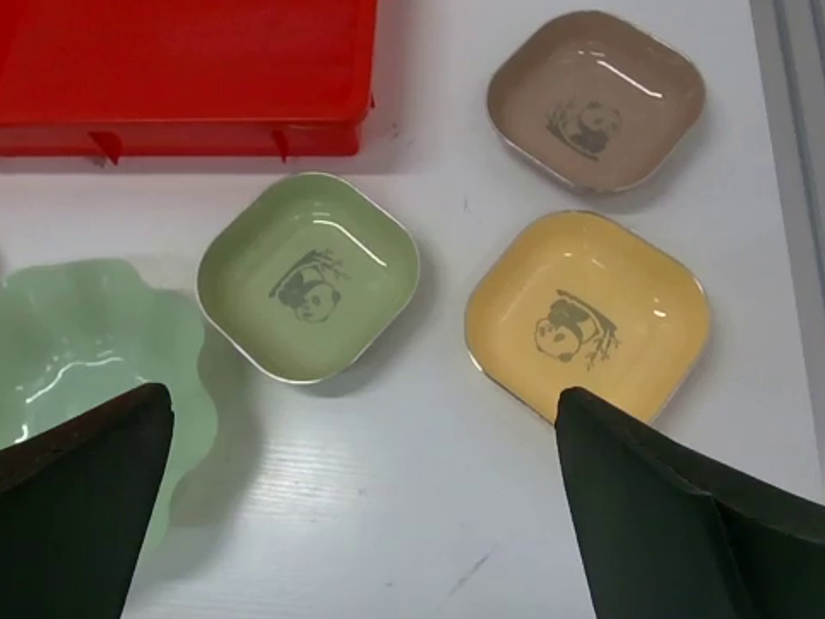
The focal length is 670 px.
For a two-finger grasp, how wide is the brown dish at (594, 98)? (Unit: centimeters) Roughly 14.1 centimeters.
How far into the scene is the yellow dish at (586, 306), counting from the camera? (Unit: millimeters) About 484 millimeters.
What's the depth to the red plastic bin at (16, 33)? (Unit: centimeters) It's 61.4 centimeters away.
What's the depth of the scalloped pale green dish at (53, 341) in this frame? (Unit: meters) I'd estimate 0.502 meters.
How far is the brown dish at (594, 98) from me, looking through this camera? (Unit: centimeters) It's roughly 53.7 centimeters from the lens.
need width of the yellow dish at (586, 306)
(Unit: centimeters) Roughly 14.7 centimeters.
